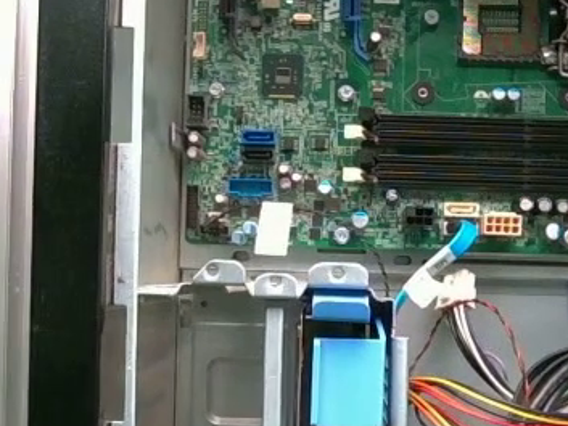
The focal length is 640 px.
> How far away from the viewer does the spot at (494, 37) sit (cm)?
32.7 cm
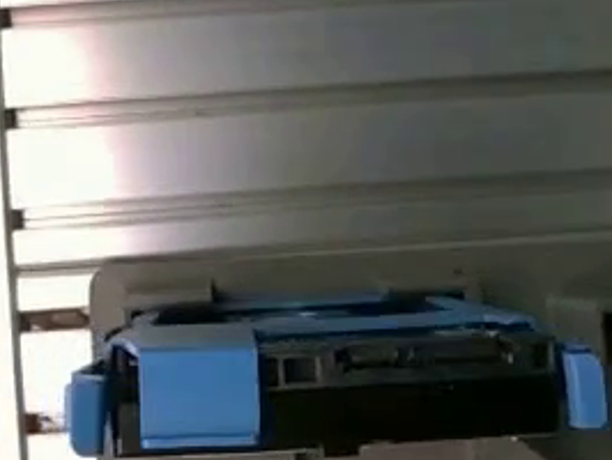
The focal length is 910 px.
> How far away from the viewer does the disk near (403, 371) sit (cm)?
20.7 cm
